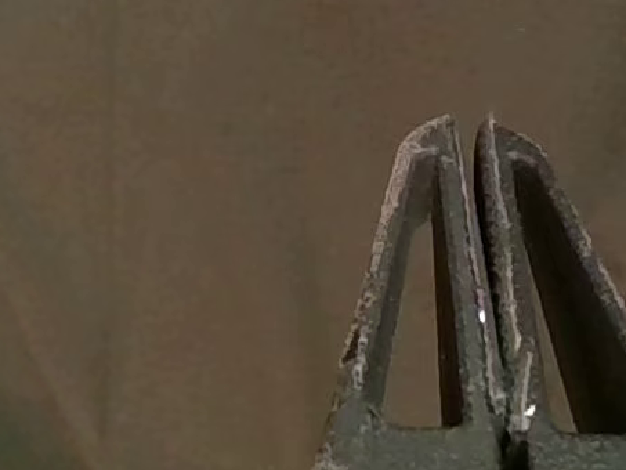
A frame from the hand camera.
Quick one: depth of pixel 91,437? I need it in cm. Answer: 20.7 cm.
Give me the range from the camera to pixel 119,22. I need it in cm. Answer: 17.3 cm.
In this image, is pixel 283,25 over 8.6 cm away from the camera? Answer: Yes.
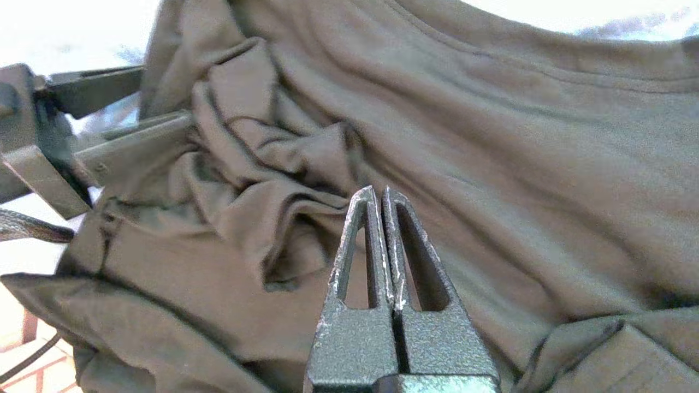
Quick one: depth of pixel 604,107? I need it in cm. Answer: 15.7 cm.
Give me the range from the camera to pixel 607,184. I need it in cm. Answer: 15.9 cm.
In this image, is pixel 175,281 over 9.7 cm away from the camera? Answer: Yes.
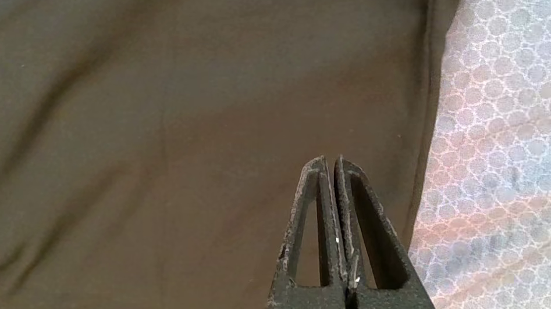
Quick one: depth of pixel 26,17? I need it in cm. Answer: 16.1 cm.
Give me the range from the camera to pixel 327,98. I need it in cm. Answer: 15.2 cm.
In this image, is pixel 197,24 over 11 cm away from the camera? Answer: Yes.
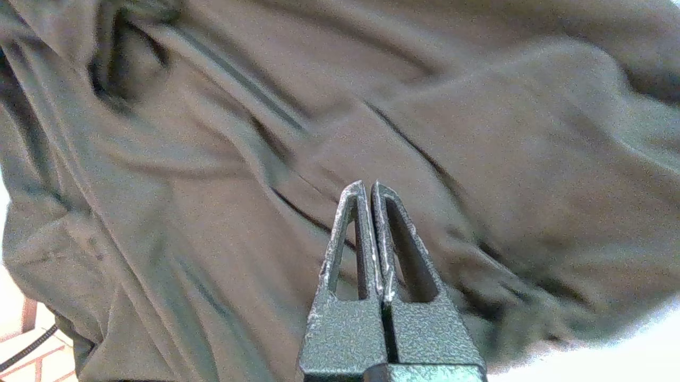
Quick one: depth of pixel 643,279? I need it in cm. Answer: 14.9 cm.
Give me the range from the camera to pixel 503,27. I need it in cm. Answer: 16.3 cm.
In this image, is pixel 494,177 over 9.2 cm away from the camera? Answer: Yes.
